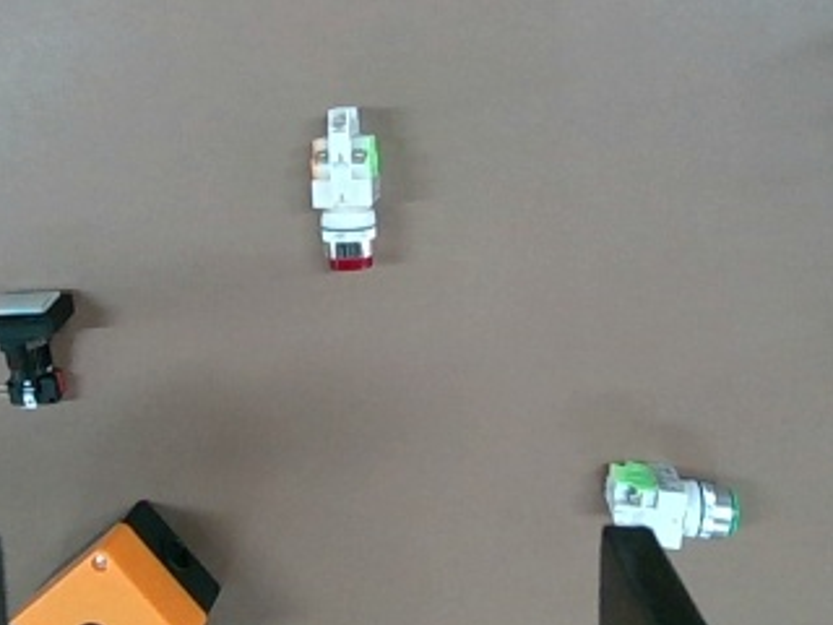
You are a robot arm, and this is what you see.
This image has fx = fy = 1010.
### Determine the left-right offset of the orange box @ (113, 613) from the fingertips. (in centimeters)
Left 12.2 cm.

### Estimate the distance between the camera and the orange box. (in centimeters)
51.1 cm.

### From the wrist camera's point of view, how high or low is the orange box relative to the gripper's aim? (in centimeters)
Down 19.1 cm.

